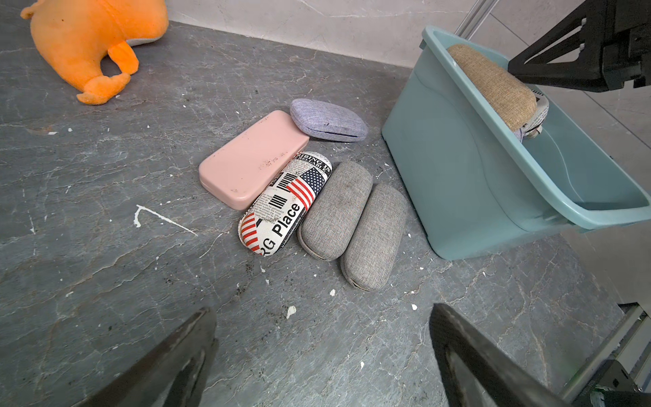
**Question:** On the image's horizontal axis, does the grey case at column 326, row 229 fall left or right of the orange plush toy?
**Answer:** right

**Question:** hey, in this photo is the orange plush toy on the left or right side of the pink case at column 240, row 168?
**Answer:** left

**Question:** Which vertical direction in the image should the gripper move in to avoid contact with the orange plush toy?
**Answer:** down

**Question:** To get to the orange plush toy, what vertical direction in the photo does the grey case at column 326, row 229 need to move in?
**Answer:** up

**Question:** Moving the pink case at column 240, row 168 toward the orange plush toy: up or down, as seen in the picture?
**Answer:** up

